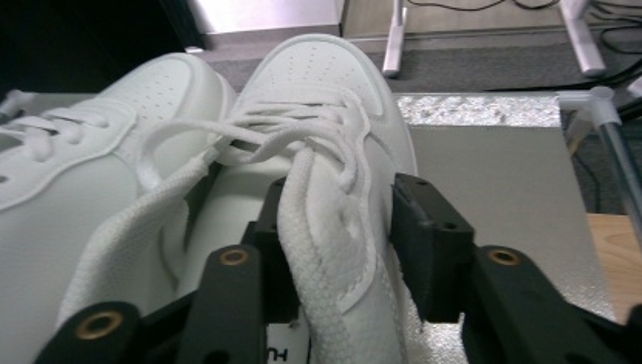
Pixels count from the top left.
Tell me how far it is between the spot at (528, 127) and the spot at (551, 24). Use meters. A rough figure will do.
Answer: around 1.69 m
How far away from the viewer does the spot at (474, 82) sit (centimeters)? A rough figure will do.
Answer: around 135 cm
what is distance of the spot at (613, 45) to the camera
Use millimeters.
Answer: around 1349 mm
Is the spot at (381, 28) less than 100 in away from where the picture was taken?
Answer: yes
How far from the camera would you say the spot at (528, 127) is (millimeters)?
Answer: around 196 mm
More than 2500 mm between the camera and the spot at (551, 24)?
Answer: no
